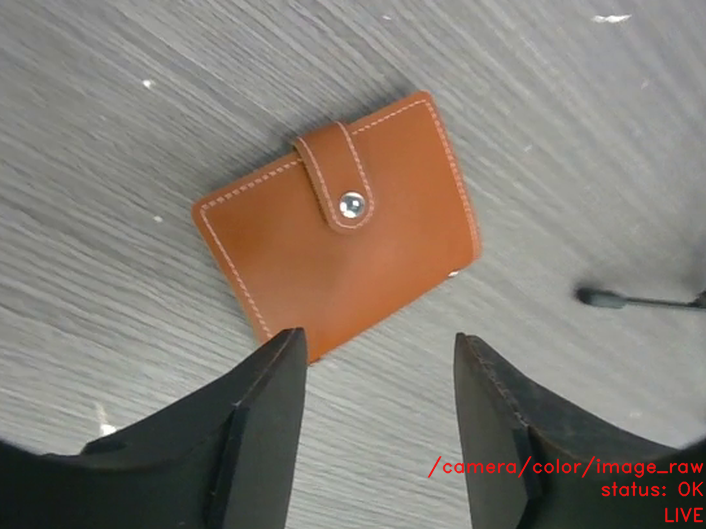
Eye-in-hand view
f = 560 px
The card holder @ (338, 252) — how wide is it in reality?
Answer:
10 cm
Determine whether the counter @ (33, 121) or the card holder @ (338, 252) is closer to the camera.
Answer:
The counter
